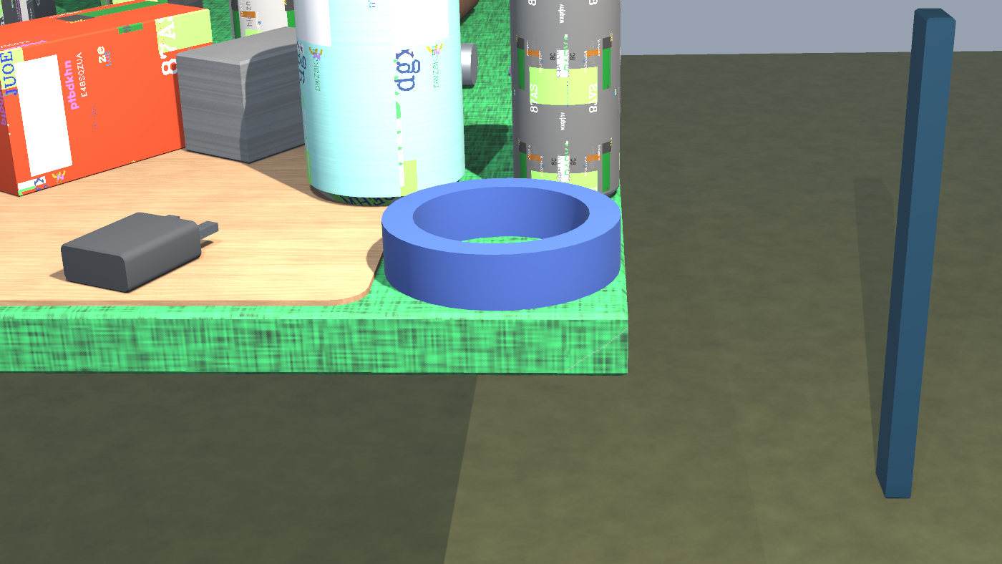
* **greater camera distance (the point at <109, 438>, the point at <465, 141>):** the point at <109, 438>
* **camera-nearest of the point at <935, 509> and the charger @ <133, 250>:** the charger @ <133, 250>
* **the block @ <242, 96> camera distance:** 73.6 centimetres
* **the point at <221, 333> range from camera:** 56.3 centimetres
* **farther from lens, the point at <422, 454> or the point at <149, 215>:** the point at <422, 454>
